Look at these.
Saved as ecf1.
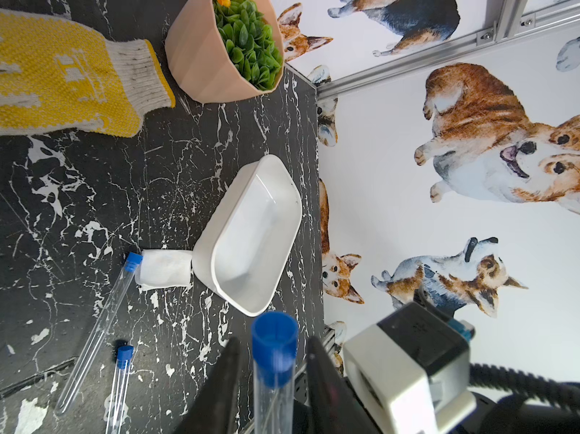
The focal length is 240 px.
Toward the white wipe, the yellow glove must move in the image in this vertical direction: down.
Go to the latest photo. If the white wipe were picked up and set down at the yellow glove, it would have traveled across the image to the left.
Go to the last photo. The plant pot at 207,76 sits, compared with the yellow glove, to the right in the photo.
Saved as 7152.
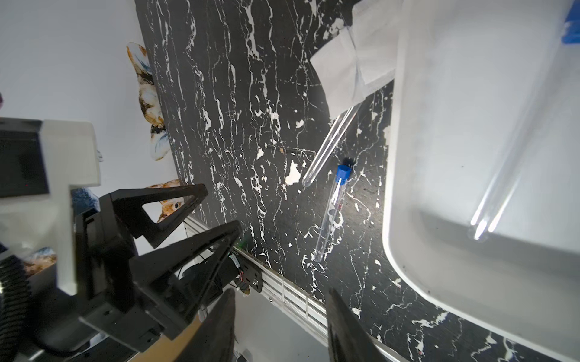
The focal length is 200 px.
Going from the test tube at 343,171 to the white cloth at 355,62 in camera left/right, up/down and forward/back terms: 0.1 cm right, 10.3 cm up and 3.7 cm back.
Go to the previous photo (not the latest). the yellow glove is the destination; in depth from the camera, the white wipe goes closer
